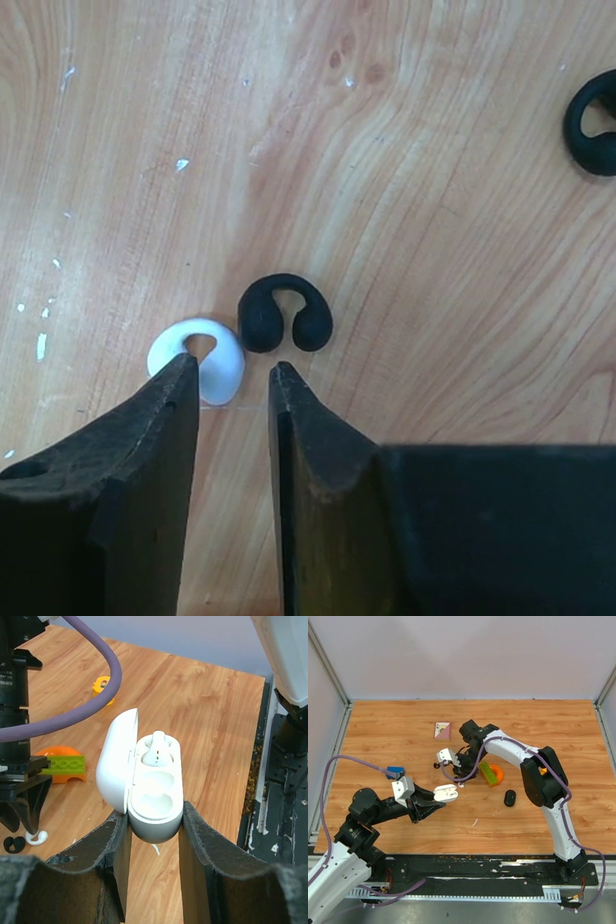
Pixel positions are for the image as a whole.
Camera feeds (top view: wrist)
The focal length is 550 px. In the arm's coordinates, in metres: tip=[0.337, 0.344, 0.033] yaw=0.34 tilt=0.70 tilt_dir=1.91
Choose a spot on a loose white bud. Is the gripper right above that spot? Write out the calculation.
Loose white bud: pixel (220, 352)
Going straight down, the gripper lands at: (234, 357)
Offset right in the image: about -0.003 m
Offset up in the image: about 0.002 m
Image right, in the arm's axes = (cos(yaw), sin(yaw)) = (cos(0.34), sin(0.34)) = (0.943, 0.333)
Image up, in the arm's axes = (-sin(yaw), cos(yaw)) = (-0.333, 0.943)
Move = offset right * image right + offset up * image up = -0.003 * (0.943, 0.333) + 0.002 * (-0.333, 0.943) = (-0.003, 0.001) m
Goal = tip + move = (0.337, 0.344) + (-0.003, 0.001) = (0.334, 0.345) m
Length of the move = sqrt((-0.003)^2 + 0.001^2) = 0.003 m
Lined up (within 0.02 m)? 0.003 < 0.02, so yes
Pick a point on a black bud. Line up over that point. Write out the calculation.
Black bud: pixel (270, 283)
Going straight down, the gripper lands at: (234, 357)
Offset right in the image: about 0.011 m
Offset up in the image: about 0.023 m
Image right, in the arm's axes = (cos(yaw), sin(yaw)) = (cos(0.34), sin(0.34)) = (0.943, 0.333)
Image up, in the arm's axes = (-sin(yaw), cos(yaw)) = (-0.333, 0.943)
Move = offset right * image right + offset up * image up = 0.011 * (0.943, 0.333) + 0.023 * (-0.333, 0.943) = (0.003, 0.025) m
Goal = tip + move = (0.337, 0.344) + (0.003, 0.025) = (0.340, 0.369) m
Length of the move = sqrt(0.003^2 + 0.025^2) = 0.025 m
Lined up before the move (within 0.02 m)? 0.025 >= 0.02, so no
